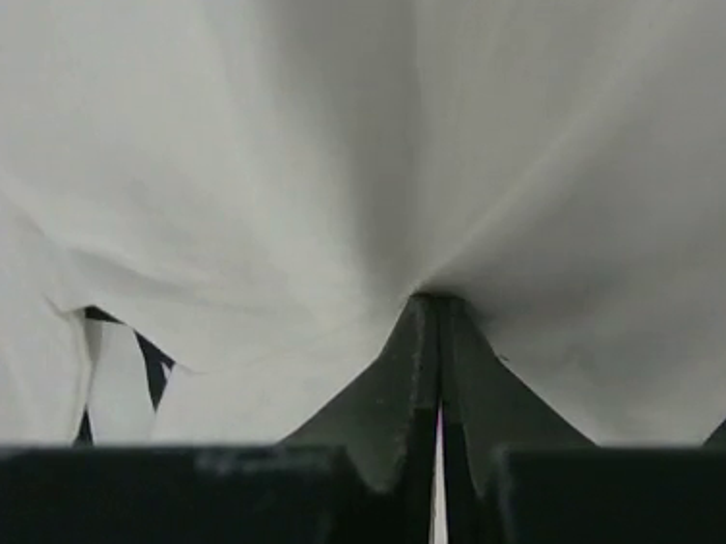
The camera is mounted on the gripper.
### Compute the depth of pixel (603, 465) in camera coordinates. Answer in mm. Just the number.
33

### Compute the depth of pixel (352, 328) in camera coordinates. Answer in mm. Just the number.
160

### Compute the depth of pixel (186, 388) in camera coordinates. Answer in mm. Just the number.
189

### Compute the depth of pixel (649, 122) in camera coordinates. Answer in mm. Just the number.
118

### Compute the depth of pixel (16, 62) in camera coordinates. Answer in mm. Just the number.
165

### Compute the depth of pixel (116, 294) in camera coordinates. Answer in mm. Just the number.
181

